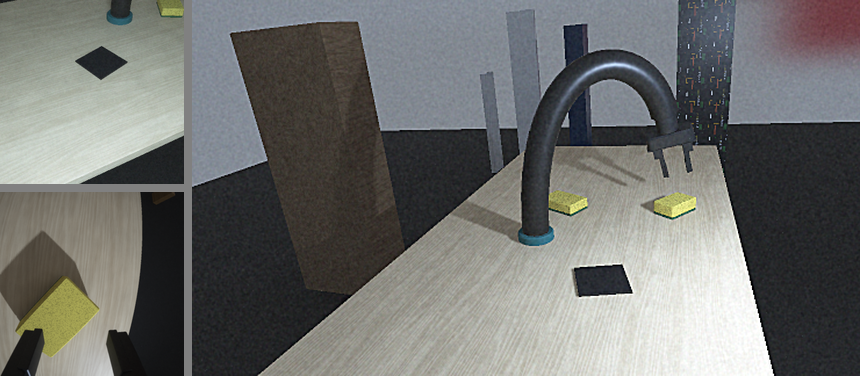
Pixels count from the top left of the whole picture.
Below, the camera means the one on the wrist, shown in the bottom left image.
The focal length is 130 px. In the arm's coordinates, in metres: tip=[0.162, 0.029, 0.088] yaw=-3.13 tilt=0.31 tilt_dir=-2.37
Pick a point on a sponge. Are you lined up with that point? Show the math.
Sponge: pixel (59, 315)
Going straight down, the gripper lands at: (63, 310)
Error right in the image ≈ -0.004 m
Error up in the image ≈ -0.005 m
Image right, in the arm's axes = (cos(yaw), sin(yaw)) = (cos(-3.13), sin(-3.13)) = (-1.000, -0.012)
Image up, in the arm's axes = (-sin(yaw), cos(yaw)) = (0.012, -1.000)
Move = error right × image right + error up × image up = -0.004 × (-1.000, -0.012) + (-0.005) × (0.012, -1.000) = (0.004, 0.005) m
New position = tip + move = (0.162, 0.029) + (0.004, 0.005) = (0.166, 0.034) m
Distance to move = √(0.004² + 0.005²) = 0.006 m
Lined up (within 0.02 m)? 0.006 < 0.02, so yes
